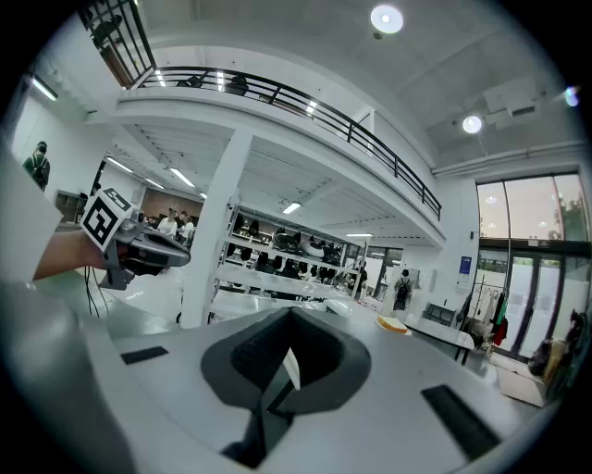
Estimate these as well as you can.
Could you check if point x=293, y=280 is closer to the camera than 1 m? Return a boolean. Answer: false
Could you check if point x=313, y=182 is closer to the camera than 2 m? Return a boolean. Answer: false
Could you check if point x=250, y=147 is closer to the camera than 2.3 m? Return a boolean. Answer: true
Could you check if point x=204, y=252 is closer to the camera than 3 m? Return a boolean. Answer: true
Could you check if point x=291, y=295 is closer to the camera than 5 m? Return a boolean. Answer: true
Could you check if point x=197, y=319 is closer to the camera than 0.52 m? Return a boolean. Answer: false
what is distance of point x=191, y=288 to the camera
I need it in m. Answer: 1.19 m
